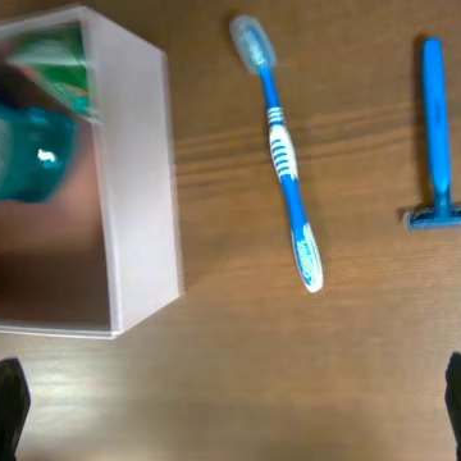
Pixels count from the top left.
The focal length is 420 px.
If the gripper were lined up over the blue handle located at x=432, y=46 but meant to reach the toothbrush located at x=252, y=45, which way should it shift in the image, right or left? left
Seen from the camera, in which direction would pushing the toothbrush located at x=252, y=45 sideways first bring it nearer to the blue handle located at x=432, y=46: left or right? right
